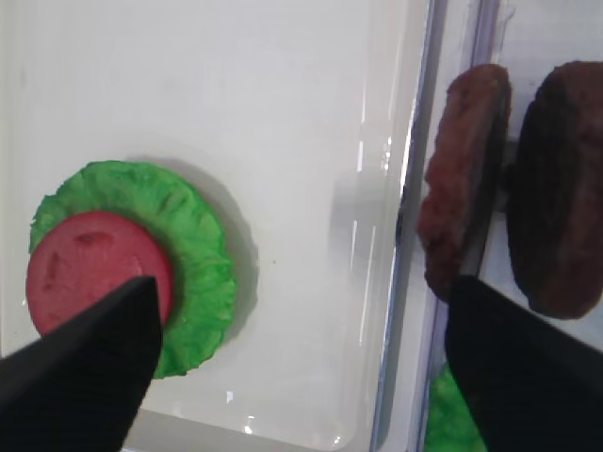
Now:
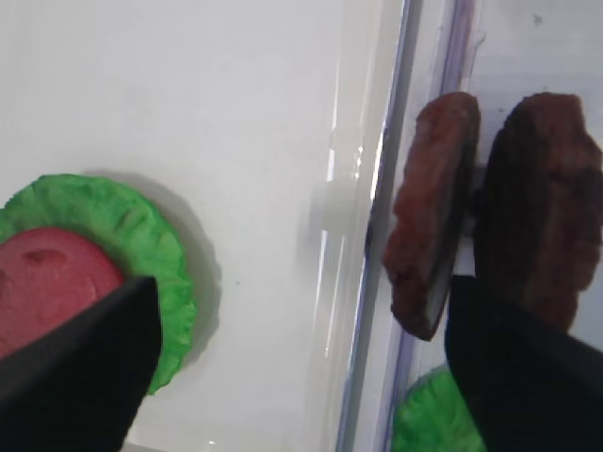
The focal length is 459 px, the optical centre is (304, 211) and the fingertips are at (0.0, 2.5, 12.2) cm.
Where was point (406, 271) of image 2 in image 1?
[439, 237]
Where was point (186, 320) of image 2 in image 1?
[226, 296]
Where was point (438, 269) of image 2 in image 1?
[471, 238]
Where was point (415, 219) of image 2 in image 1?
[447, 187]
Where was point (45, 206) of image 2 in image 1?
[93, 192]
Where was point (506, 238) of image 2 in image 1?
[539, 206]
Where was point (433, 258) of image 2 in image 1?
[466, 223]
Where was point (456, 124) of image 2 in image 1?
[487, 94]
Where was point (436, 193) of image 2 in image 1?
[468, 160]
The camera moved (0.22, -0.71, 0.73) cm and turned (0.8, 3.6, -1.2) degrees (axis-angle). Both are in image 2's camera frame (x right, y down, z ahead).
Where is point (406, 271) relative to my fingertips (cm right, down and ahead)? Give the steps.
In image 1: (439, 237)
Lens distortion: small
With the camera's turn undone = (439, 237) rotated by (-0.8, -3.6, 1.2) degrees = (408, 245)
Shift in y = 245 - 271 = -26 px
Pixels from centre = 245 - 211 = 34 px
Depth = (focal length * move down - pixels from centre * move ahead) / shift = (459 * (-0.71) - 34 * 0.73) / (-26) = (-325.89 - 24.82) / (-26) = -350.71 / (-26) = 13.5 cm
Right of the camera = (x - centre x) * depth / focal length = (406 - 304) * 13.5 / 459 = 3.0 cm
Down from the camera = (y - centre y) * depth / focal length = (271 - 211) * 13.5 / 459 = 1.8 cm
Offset = (right, down, depth) - fingertips = (3.0, 1.8, 13.5) - (0.0, 2.5, 12.2) = (3.0, -0.7, 1.3) cm
Between the fingers? maybe
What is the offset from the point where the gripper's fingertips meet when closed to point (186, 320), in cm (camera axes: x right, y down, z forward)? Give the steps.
In image 1: (226, 296)
Lens distortion: small
With the camera's turn undone = (226, 296) rotated by (-0.8, -3.6, 1.2) degrees = (194, 302)
Shift in y = 302 - 320 = -18 px
Pixels from centre = 302 - 211 = 91 px
Depth = (focal length * move down - pixels from centre * move ahead) / shift = (459 * (-0.71) - 91 * 0.73) / (-18) = (-325.89 - 66.43) / (-18) = -392.32 / (-18) = 21.8 cm
Right of the camera = (x - centre x) * depth / focal length = (186 - 304) * 21.8 / 459 = -5.6 cm
Down from the camera = (y - centre y) * depth / focal length = (320 - 211) * 21.8 / 459 = 5.2 cm
Offset = (right, down, depth) - fingertips = (-5.6, 5.2, 21.8) - (0.0, 2.5, 12.2) = (-5.6, 2.7, 9.6) cm
Between the fingers? no
